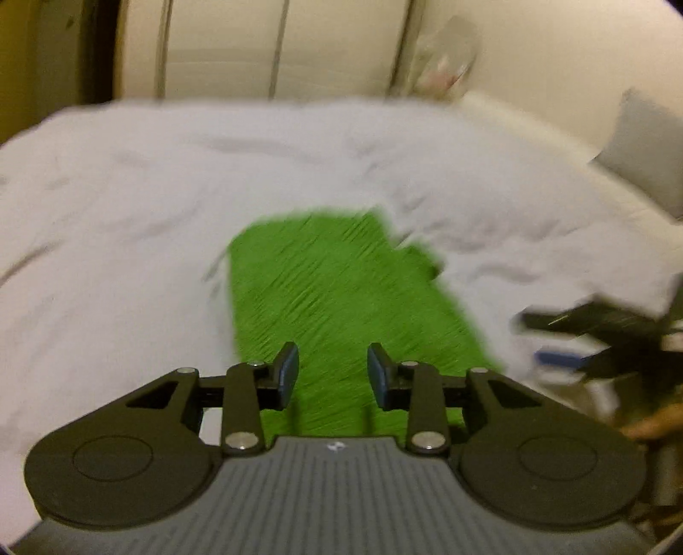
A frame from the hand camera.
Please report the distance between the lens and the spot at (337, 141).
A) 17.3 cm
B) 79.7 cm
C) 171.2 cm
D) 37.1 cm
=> B
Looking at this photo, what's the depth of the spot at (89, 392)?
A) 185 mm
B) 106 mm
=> A
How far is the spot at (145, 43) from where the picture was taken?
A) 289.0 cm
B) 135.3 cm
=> B
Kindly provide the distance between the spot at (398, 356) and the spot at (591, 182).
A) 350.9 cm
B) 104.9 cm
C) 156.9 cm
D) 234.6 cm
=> B
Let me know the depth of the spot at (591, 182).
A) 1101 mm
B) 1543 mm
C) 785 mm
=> C
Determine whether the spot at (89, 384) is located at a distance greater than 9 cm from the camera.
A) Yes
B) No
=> A
